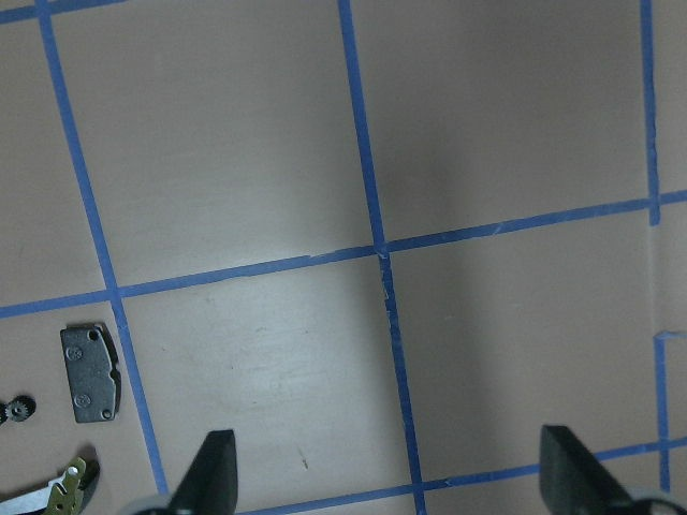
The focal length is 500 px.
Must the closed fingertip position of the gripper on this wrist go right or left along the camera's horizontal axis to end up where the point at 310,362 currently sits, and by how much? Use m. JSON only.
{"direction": "left", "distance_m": 0.045}

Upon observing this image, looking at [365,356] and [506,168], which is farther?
[365,356]

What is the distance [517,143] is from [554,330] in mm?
174

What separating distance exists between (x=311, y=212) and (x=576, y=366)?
0.931 ft

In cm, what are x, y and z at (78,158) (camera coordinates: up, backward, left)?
(8.6, -42.1, 22.6)

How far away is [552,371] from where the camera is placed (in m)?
0.464

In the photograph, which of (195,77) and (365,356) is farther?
(365,356)

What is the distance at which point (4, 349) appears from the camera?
448 millimetres

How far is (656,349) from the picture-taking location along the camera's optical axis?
1.516 ft

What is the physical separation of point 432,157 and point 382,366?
19.3 cm

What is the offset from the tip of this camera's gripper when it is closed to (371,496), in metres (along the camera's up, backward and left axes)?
(-0.172, -0.322, -0.012)

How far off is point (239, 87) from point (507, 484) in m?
0.442

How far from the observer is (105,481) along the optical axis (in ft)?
1.553

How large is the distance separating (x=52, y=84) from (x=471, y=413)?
467 mm

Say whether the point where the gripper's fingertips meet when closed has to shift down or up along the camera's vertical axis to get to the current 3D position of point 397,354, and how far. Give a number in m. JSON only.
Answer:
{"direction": "down", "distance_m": 0.030}

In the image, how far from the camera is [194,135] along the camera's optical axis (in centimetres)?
41.9

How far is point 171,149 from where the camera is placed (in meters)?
0.421

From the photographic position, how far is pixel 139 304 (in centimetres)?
44.4

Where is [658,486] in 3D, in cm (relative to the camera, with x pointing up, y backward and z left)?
(-22.4, -48.8, -30.8)

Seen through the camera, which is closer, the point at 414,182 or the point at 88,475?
the point at 414,182

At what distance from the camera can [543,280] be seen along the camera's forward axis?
44.8cm

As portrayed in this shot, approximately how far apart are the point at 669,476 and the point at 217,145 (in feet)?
1.745

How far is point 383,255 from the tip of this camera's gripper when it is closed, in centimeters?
28.8

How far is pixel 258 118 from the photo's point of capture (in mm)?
418

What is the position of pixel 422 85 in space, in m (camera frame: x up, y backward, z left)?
(0.146, -0.416, -0.063)
